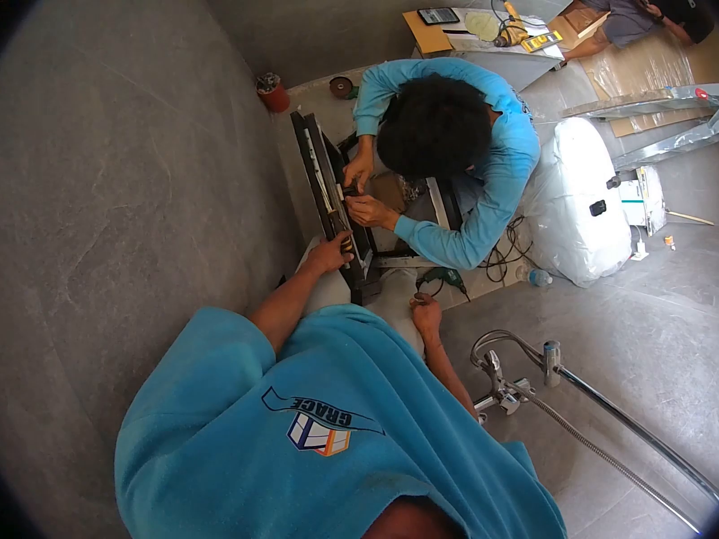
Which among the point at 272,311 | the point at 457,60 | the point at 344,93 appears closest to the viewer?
the point at 272,311

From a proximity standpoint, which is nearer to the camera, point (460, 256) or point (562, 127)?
point (460, 256)

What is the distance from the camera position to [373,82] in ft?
2.126

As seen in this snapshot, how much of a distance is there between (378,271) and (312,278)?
69.6cm

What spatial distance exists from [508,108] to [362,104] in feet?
1.310

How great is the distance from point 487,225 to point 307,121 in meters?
0.542

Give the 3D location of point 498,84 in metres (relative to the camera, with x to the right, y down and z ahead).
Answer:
(0.337, -0.453, 0.497)

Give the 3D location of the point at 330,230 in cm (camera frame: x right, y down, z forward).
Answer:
(-7.4, -9.7, 69.1)

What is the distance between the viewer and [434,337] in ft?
1.806

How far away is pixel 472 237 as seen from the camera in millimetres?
639

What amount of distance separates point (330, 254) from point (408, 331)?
0.759ft

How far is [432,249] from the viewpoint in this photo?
68.1cm

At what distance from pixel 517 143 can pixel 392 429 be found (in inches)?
24.27

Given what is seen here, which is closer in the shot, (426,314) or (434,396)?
(434,396)

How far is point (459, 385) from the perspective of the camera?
453mm

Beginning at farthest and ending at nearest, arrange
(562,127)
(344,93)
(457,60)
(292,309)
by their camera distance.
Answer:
1. (344,93)
2. (562,127)
3. (457,60)
4. (292,309)

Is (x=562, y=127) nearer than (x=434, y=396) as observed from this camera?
No

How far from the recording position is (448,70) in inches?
19.81

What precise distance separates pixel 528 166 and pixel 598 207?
617mm

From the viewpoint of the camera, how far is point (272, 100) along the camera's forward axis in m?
1.017

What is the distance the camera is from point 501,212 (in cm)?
58.4

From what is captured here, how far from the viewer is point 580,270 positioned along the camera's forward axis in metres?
0.851

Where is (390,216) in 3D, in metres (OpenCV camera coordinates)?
(0.079, -0.137, 0.705)
